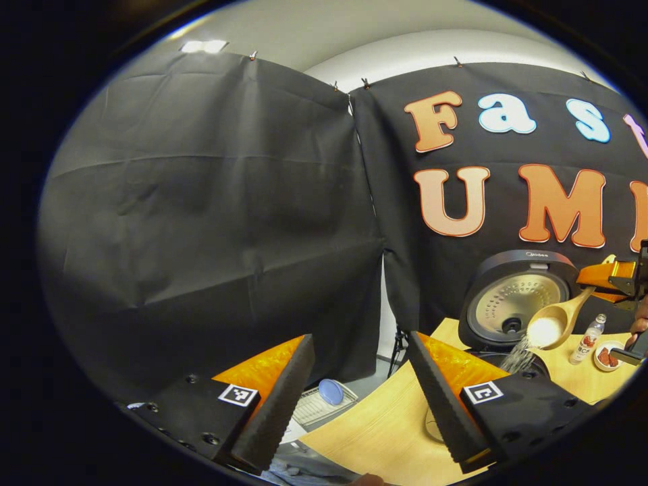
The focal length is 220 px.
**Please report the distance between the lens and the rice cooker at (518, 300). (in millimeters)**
260

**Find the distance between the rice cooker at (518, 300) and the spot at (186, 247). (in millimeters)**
725

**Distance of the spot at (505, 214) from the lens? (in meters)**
0.573

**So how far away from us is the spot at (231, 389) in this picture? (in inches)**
2.6

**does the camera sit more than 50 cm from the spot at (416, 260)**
Yes

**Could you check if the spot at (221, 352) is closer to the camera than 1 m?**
Yes

